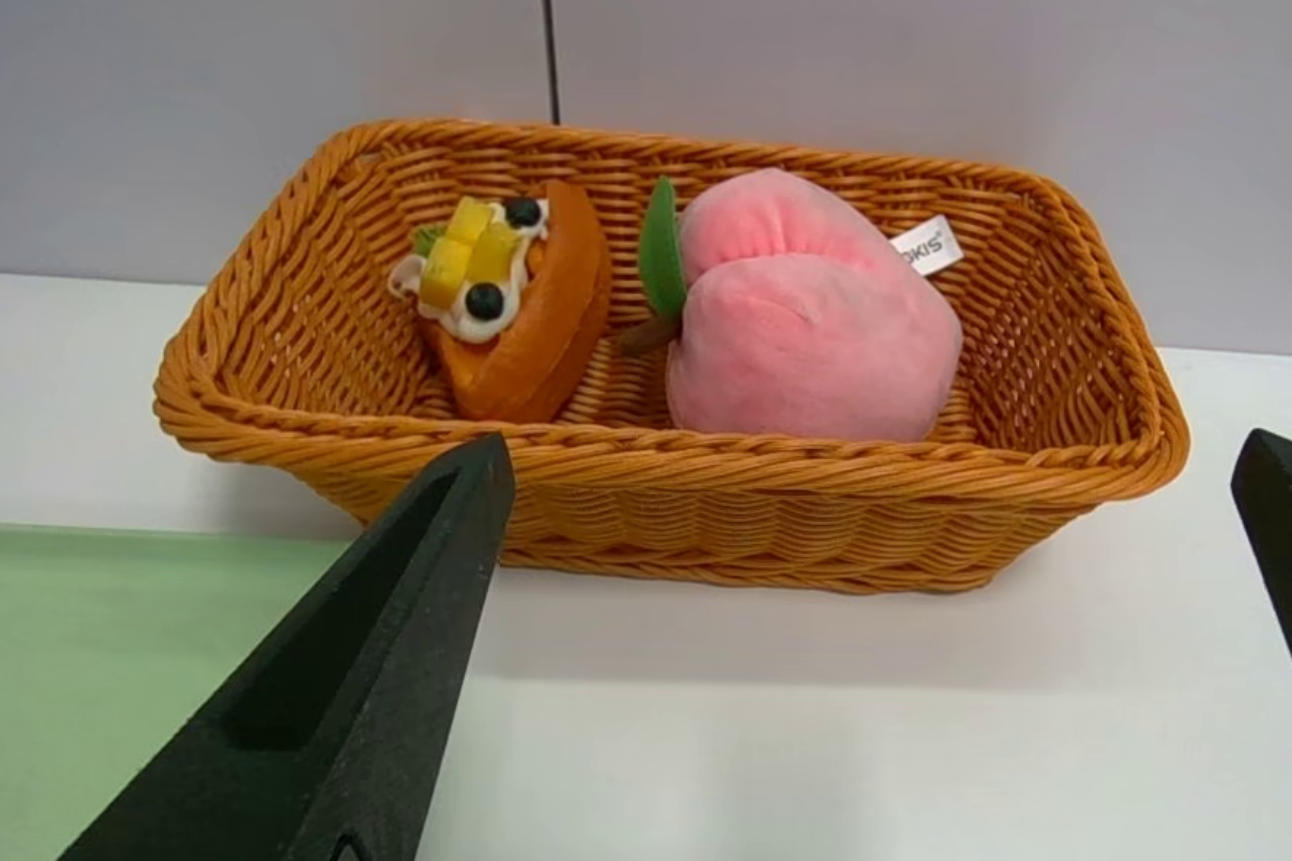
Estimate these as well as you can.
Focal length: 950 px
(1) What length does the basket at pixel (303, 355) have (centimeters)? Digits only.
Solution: 29.1
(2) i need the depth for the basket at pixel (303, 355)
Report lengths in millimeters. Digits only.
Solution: 312
